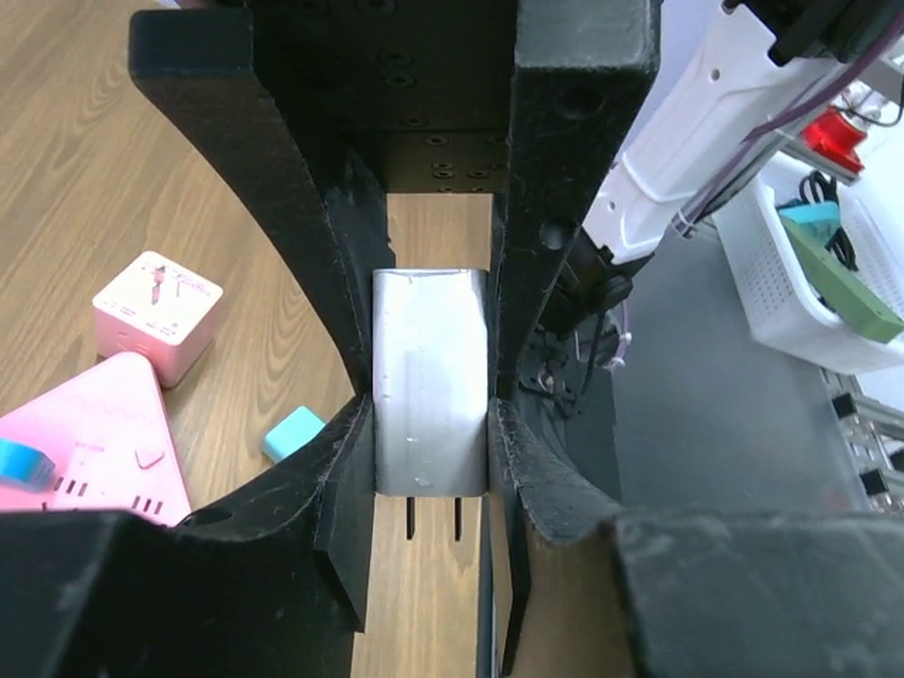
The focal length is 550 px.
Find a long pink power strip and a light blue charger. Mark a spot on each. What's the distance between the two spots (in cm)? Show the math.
Long pink power strip: at (102, 427), depth ≈ 32.8 cm
Light blue charger: at (302, 424), depth ≈ 39.6 cm
Difference in the image plane ≈ 10.3 cm
Depth difference = 39.6 - 32.8 = 6.8 cm
Distance = √(difference in the image plane² + depth difference²) = √(10.3² + 6.8²) = 12.3 cm
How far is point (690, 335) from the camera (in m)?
0.695
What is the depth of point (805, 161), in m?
0.983
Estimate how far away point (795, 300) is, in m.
0.694
